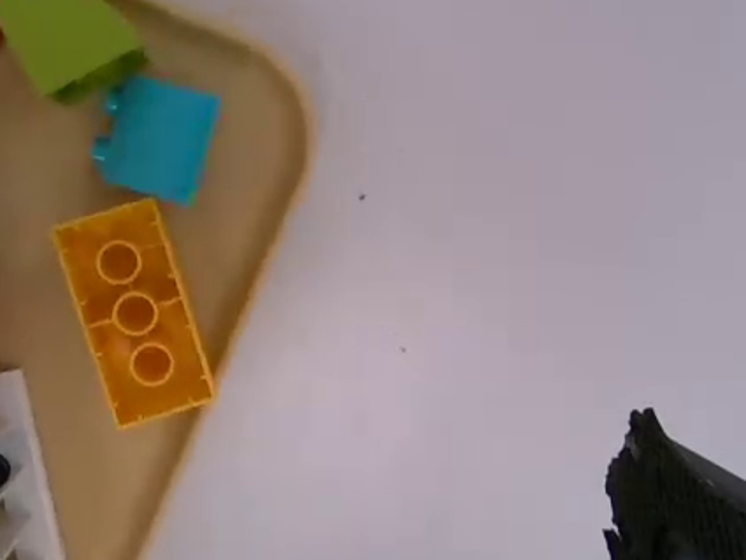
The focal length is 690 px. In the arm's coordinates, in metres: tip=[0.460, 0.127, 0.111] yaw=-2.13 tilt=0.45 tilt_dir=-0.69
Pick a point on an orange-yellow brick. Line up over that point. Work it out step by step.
Orange-yellow brick: pixel (164, 315)
Going straight down, the gripper lands at: (249, 322)
Error right in the image ≈ -0.027 m
Error up in the image ≈ 0.005 m
Image right, in the arm's axes = (cos(yaw), sin(yaw)) = (cos(-2.13), sin(-2.13)) = (-0.531, -0.848)
Image up, in the arm's axes = (-sin(yaw), cos(yaw)) = (0.848, -0.531)
Move = error right * image right + error up * image up = -0.027 * (-0.531, -0.848) + 0.005 * (0.848, -0.531) = (0.019, 0.020) m
Goal = tip + move = (0.460, 0.127) + (0.019, 0.020) = (0.479, 0.147) m
Length of the move = sqrt(0.019^2 + 0.020^2) = 0.028 m
Lined up before moving (within 0.02 m)? 0.028 >= 0.02, so no
